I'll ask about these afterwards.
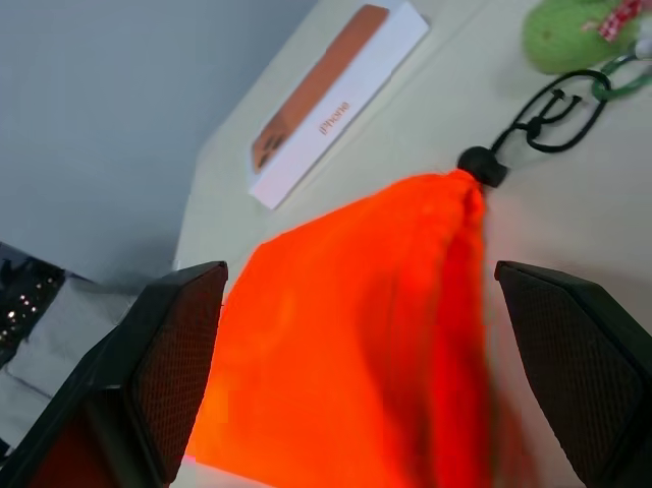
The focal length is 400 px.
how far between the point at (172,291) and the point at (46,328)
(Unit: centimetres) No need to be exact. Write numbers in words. ninety-six centimetres
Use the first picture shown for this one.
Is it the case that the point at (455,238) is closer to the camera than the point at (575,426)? no
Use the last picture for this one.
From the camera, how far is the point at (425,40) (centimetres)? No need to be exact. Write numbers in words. twenty-nine centimetres
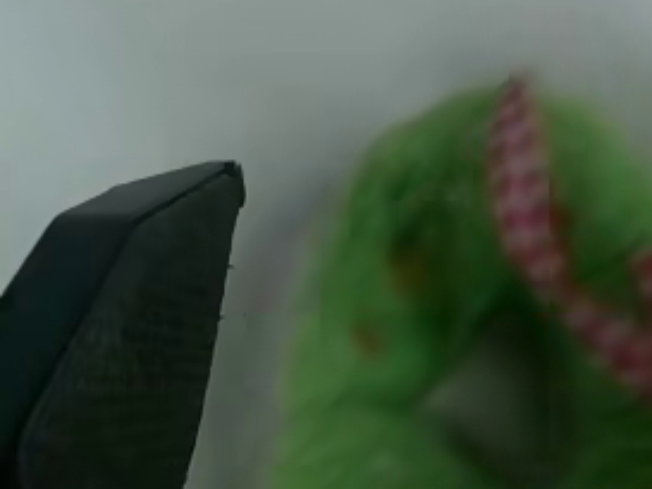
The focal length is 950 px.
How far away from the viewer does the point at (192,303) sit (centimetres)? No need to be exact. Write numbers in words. nine centimetres
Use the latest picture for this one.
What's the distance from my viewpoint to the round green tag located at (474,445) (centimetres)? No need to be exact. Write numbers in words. eleven centimetres
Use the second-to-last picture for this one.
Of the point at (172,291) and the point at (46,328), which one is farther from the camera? the point at (46,328)
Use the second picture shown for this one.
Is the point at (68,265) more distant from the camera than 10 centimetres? no
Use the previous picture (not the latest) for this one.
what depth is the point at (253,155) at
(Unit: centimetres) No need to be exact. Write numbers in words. thirty-eight centimetres
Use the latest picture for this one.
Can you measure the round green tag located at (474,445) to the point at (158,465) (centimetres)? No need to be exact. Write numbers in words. four centimetres
